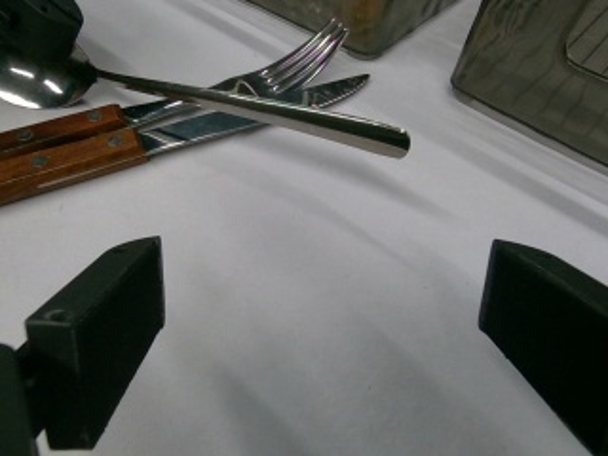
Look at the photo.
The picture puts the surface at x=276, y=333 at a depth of 122 mm.
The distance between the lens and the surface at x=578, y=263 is 143 mm.
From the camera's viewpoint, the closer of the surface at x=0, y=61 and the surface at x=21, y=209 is the surface at x=21, y=209.
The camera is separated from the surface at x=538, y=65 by 160 mm.
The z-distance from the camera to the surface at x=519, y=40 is 159 mm.
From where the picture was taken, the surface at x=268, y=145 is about 168 mm away.
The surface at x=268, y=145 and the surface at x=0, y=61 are 119 mm apart.
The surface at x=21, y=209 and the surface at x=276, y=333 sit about 104 mm from each other.
